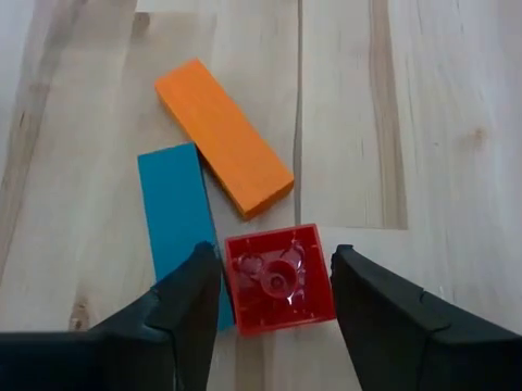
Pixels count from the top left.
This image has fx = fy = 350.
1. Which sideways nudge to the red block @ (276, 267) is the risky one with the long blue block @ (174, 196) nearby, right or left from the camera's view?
left
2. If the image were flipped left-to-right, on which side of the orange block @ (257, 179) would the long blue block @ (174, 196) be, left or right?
right
